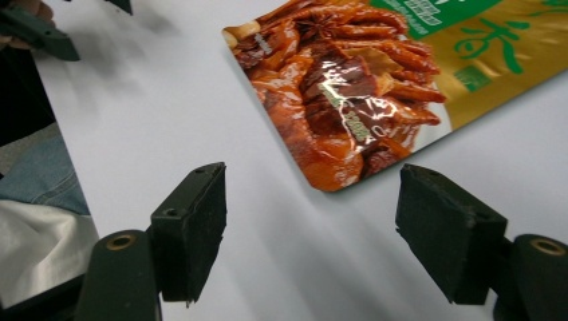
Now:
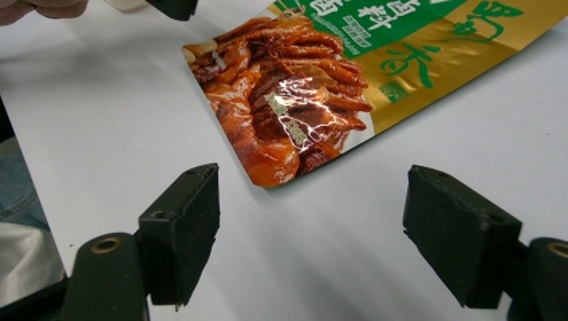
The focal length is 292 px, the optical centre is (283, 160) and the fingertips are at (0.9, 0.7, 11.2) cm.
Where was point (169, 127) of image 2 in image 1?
[212, 118]
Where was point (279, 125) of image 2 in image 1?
[336, 117]
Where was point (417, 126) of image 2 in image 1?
[504, 120]
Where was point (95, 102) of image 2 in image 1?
[132, 88]
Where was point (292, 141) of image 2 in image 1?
[352, 136]
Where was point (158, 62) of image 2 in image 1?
[197, 45]
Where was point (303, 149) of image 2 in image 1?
[365, 146]
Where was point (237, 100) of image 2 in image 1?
[286, 89]
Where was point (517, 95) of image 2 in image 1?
out of view
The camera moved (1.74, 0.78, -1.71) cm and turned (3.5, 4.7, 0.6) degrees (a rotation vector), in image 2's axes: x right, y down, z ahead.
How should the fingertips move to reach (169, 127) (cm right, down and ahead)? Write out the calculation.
In image 1: (212, 118)
Lens distortion: small
Without the rotation = (212, 118) rotated by (-3.5, -4.7, -0.6) degrees = (186, 136)
Shift in x = 186 − 169 = 17 px
Pixels from centre = 186 − 283 = -97 px
Depth = (focal length × move right − pixels from centre × move ahead) ÷ shift = (292 × 1.74 − (-97) × (-1.71)) ÷ 17 = (508.08 − 165.87) ÷ 17 = 342.21 ÷ 17 = 20.1 cm
Right of the camera = (x − centre x) × depth ÷ focal length = (169 − 283) × 20.1 ÷ 292 = -7.8 cm
Down from the camera = (y − centre y) × depth ÷ focal length = (127 − 160) × 20.1 ÷ 292 = -2.3 cm
From the fingertips = (right, down, depth) − fingertips = (-7.8, -2.3, 20.1) − (0.9, 0.7, 11.2) = (-8.7, -3.0, 8.9) cm
Between the fingers? no
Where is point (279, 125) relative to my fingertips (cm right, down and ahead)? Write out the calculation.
In image 1: (336, 117)
Lens distortion: small
Without the rotation = (336, 117) rotated by (-3.5, -4.7, -0.6) degrees = (311, 135)
Shift in x = 311 − 279 = 32 px
Pixels from centre = 311 − 283 = 28 px
Depth = (focal length × move right − pixels from centre × move ahead) ÷ shift = (292 × 1.74 − 28 × (-1.71)) ÷ 32 = (508.08 − (-47.88)) ÷ 32 = 555.96 ÷ 32 = 17.4 cm
Right of the camera = (x − centre x) × depth ÷ focal length = (279 − 283) × 17.4 ÷ 292 = -0.2 cm
Down from the camera = (y − centre y) × depth ÷ focal length = (125 − 160) × 17.4 ÷ 292 = -2.1 cm
From the fingertips = (right, down, depth) − fingertips = (-0.2, -2.1, 17.4) − (0.9, 0.7, 11.2) = (-1.1, -2.8, 6.2) cm
Between the fingers? no
